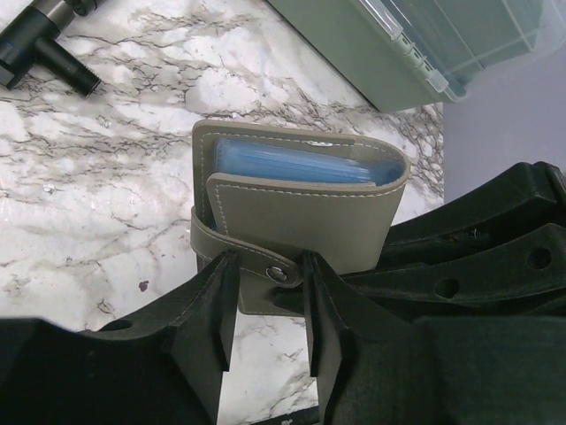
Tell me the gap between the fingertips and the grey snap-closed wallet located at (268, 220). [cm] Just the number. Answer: 2.5
